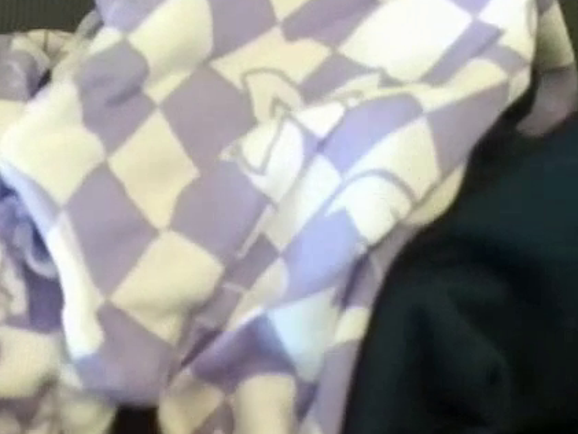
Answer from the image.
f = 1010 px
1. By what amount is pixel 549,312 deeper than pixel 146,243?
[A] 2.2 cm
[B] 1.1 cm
A
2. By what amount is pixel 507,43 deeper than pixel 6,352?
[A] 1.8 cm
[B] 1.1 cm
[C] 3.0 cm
C
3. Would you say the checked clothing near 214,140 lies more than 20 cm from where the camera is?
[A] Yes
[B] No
B
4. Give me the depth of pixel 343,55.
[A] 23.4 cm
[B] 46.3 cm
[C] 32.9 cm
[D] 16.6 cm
D
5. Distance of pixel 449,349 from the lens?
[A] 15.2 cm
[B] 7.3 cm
A
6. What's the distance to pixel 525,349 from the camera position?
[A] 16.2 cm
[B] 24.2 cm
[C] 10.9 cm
A
